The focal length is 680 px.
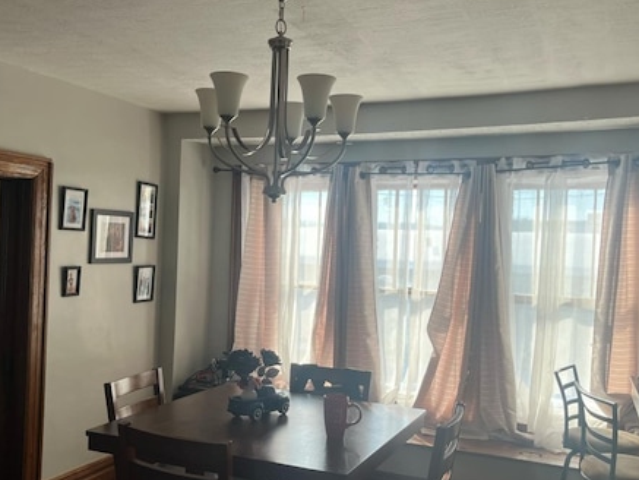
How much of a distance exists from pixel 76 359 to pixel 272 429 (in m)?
1.74

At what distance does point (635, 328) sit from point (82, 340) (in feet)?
10.2

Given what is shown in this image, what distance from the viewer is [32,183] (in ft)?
11.6

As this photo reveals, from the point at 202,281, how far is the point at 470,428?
207 cm

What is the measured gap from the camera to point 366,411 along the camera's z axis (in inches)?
118

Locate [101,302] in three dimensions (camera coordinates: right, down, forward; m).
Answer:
(-1.32, 0.38, 4.06)

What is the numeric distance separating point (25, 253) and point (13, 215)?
0.22 metres

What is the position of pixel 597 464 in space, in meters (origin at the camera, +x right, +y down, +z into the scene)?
(1.21, 0.98, 3.04)

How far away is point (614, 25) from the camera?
106 inches

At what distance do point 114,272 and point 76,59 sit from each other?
1.40 meters

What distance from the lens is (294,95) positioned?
3.95 metres

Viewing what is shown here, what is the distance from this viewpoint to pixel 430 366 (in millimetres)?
4294

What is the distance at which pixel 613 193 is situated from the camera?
392cm

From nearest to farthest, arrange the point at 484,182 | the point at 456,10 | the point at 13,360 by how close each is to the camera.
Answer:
the point at 456,10, the point at 13,360, the point at 484,182

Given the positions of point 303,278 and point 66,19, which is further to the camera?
point 303,278

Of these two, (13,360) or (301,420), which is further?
(13,360)

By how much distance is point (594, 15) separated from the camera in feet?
8.46

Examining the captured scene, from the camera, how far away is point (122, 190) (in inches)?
166

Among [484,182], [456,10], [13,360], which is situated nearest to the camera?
[456,10]

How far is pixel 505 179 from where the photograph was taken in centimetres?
420

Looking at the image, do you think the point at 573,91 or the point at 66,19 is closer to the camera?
the point at 66,19

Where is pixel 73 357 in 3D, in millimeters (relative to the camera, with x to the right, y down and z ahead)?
(-1412, 677, 3844)

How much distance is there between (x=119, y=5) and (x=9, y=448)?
8.07 feet
